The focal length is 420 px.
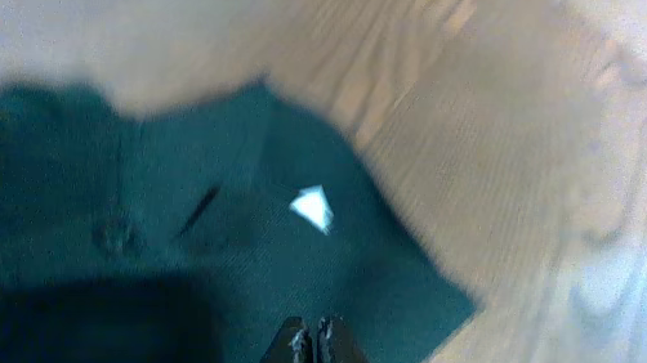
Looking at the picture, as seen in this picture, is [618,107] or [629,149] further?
[618,107]

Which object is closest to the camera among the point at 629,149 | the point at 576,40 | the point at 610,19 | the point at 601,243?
the point at 601,243

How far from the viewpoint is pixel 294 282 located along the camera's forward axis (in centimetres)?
16.8

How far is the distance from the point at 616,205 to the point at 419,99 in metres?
0.21

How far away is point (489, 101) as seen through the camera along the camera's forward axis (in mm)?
390

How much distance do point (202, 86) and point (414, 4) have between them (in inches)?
10.41

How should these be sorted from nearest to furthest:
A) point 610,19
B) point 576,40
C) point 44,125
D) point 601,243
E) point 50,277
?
point 50,277 → point 44,125 → point 601,243 → point 576,40 → point 610,19

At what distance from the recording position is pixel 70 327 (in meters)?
0.15

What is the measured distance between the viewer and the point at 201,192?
191 millimetres

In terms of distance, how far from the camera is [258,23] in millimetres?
329

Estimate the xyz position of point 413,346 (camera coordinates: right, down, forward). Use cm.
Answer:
(3.4, 6.2, 15.6)

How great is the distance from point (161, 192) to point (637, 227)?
398mm

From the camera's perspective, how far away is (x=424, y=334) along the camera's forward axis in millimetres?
159

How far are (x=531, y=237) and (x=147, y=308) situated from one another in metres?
0.27

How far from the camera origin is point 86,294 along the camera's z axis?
0.16 metres

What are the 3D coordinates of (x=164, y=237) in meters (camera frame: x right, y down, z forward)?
(-0.068, 0.024, 0.175)

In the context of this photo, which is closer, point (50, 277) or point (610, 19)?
point (50, 277)

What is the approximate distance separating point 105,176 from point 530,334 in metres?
0.26

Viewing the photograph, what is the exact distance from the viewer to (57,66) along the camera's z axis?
24.2cm

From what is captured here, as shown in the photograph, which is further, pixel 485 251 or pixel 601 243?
pixel 601 243

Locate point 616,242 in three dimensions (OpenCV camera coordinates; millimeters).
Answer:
(244, 51, 349)

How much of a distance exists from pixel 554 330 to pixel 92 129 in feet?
0.98

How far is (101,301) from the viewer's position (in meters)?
0.16
